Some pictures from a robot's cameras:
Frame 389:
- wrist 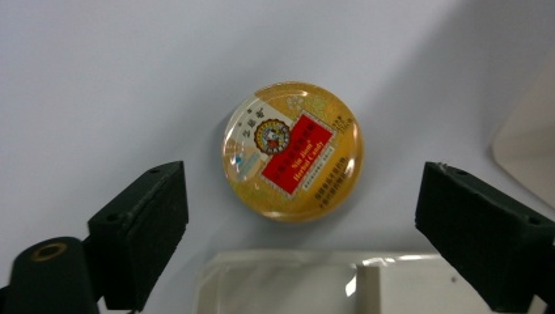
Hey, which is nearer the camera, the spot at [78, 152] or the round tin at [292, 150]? round tin at [292, 150]
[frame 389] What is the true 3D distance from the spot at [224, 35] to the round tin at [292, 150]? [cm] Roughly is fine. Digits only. 9
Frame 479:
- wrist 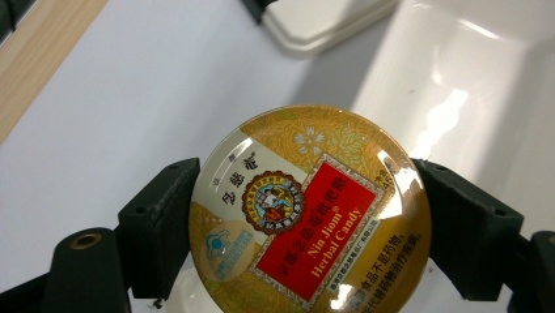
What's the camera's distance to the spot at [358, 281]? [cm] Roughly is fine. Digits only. 7
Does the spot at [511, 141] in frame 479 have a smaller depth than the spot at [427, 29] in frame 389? No
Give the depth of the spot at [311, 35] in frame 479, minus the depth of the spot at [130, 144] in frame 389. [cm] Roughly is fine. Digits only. 10
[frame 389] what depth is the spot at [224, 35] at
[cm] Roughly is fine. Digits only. 18
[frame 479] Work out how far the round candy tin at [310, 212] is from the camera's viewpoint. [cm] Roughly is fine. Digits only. 7
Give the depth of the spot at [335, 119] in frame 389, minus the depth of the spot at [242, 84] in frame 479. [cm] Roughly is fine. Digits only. -14
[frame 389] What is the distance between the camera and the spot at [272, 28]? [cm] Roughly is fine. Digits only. 18
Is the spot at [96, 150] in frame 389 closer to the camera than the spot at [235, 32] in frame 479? Yes
